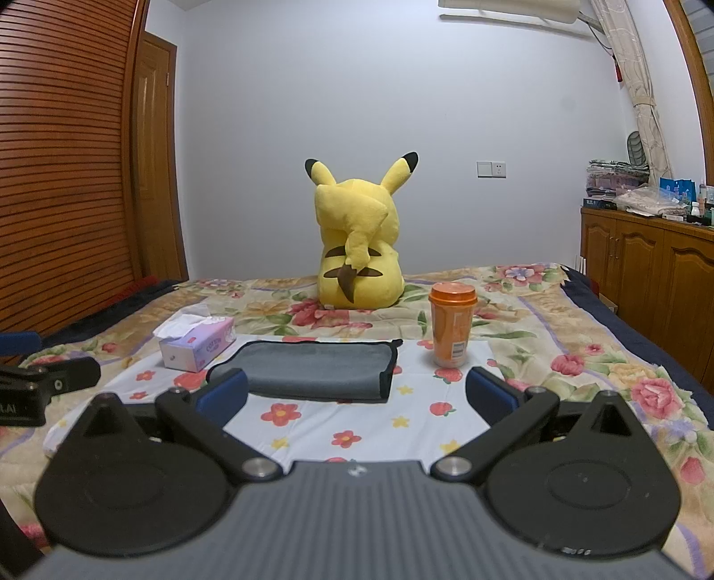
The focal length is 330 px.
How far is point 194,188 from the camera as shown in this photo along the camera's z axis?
1915 mm

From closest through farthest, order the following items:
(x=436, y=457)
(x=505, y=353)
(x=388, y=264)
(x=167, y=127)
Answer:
(x=436, y=457)
(x=505, y=353)
(x=388, y=264)
(x=167, y=127)

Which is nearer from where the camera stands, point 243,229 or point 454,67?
point 454,67

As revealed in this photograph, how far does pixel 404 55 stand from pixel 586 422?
2037mm

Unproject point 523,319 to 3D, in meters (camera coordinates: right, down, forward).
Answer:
(0.402, 0.065, 0.742)

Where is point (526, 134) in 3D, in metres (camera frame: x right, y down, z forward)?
(0.959, -0.909, 1.563)

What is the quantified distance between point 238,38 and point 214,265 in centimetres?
157.1

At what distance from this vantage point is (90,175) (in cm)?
73.3

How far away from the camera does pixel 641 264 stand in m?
1.065

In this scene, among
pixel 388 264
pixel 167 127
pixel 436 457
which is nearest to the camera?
pixel 436 457

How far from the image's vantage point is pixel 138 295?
0.924m

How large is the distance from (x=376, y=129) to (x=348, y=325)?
1.344 meters

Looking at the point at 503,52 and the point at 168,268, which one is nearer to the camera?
the point at 503,52

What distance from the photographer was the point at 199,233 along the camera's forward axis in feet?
6.579

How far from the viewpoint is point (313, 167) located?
38.96 inches

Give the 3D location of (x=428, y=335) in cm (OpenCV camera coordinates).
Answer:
(15.2, 9.4, 71.3)

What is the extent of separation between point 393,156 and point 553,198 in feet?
3.182

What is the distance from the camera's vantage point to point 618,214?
1.221 meters

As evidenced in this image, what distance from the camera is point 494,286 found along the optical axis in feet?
3.241

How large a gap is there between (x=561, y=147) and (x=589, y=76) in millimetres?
597

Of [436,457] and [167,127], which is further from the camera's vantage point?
[167,127]

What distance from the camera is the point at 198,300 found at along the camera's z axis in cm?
97.6

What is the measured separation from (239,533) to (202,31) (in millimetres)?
2665
